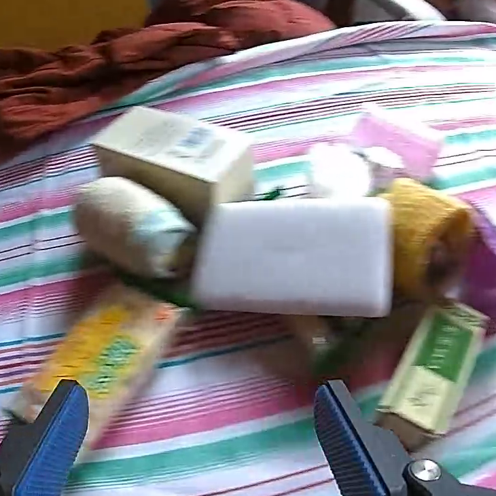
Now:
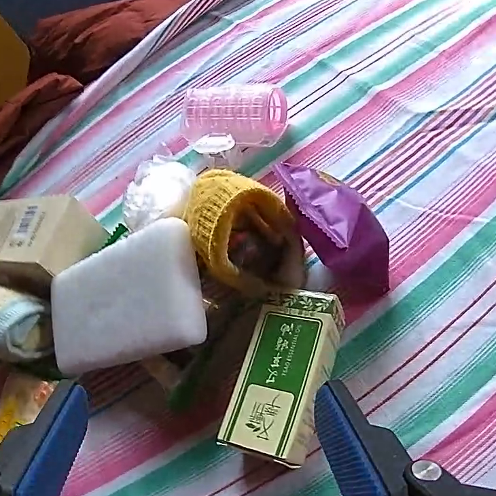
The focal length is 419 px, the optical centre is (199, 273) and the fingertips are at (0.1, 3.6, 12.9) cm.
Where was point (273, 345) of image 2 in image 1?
[434, 338]
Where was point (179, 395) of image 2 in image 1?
[326, 359]
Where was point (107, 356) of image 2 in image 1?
[271, 299]
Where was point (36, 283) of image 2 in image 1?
[185, 202]
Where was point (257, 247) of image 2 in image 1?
[444, 255]
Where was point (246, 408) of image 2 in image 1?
[410, 384]
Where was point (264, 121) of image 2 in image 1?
[427, 160]
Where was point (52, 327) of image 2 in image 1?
[202, 251]
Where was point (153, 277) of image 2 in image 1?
[354, 244]
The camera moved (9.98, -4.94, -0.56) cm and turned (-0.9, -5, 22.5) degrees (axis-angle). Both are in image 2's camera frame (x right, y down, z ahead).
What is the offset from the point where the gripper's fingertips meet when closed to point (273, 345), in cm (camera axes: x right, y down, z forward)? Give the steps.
Match in image 1: (434, 338)
Lens distortion: too large to triangulate
Depth by eye ≈ 17.0 cm
Right of the camera = (x − centre x) × depth ÷ focal length = (273 − 199) × 17.0 ÷ 419 = 3.0 cm
Down from the camera = (y − centre y) × depth ÷ focal length = (345 − 273) × 17.0 ÷ 419 = 2.9 cm
From the fingertips = (right, down, depth) − fingertips = (3.0, 2.9, 17.0) − (0.1, 3.6, 12.9) = (2.9, -0.7, 4.1) cm
Between the fingers? no
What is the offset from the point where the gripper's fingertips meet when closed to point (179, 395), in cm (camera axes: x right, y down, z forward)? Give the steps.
Match in image 1: (326, 359)
Lens distortion: small
Without the rotation = (326, 359) rotated by (0.9, 5, -22.5) degrees = (389, 291)
Shift in x = 389 − 179 = 210 px
Pixels from centre = 389 − 199 = 190 px
Depth = (focal length × move right − pixels from centre × move ahead) ÷ shift = (419 × 9.98 − 190 × (-0.56)) ÷ 210 = (4181.62 − (-106.4)) ÷ 210 = 4288.02 ÷ 210 = 20.4 cm
Right of the camera ≈ -1.0 cm
Down from the camera ≈ 6.2 cm
From the fingertips = (right, down, depth) − fingertips = (-1.0, 6.2, 20.4) − (0.1, 3.6, 12.9) = (-1.1, 2.6, 7.5) cm
Between the fingers? no
